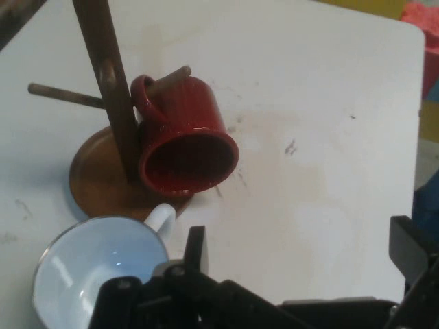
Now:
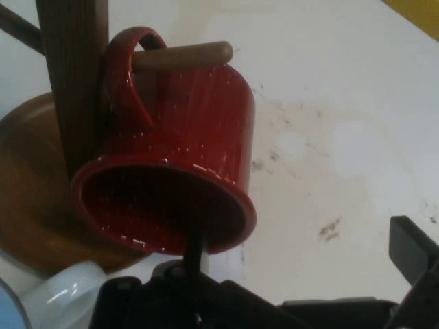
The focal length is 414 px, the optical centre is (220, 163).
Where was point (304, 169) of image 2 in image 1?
[261, 120]
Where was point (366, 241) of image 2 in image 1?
[315, 146]
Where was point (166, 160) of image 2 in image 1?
[180, 132]
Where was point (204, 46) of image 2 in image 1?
[176, 72]
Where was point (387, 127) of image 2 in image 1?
[304, 73]
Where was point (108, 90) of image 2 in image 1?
[139, 111]
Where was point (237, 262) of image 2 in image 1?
[242, 187]
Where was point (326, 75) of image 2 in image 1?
[252, 56]
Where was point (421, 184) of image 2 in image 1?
[338, 99]
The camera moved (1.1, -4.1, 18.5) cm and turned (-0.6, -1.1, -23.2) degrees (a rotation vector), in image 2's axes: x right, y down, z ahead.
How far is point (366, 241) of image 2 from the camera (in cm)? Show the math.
Same point in image 1: (315, 146)
Lens distortion: small
With the camera's turn undone = (315, 146) rotated by (0.6, 1.1, 23.2) degrees = (323, 182)
Disparity in y = 182 - 241 = -59 px
Pixels from centre = 182 - 163 = 19 px
Depth = (focal length * move down - pixels from centre * move ahead) / disparity = (414 * (-4.1) - 19 * 18.5) / (-59) = (-1697.4 - 351.5) / (-59) = -2048.9 / (-59) = 34.7 cm
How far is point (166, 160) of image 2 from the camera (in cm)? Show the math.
Same point in image 1: (180, 132)
Lens distortion: small
With the camera's turn undone = (180, 132) rotated by (0.6, 1.1, 23.2) degrees = (204, 116)
Disparity in y = 116 - 160 = -44 px
Pixels from centre = 116 - 163 = -47 px
Depth = (focal length * move down - pixels from centre * move ahead) / disparity = (414 * (-4.1) - (-47) * 18.5) / (-44) = (-1697.4 - (-869.5)) / (-44) = -827.9 / (-44) = 18.8 cm
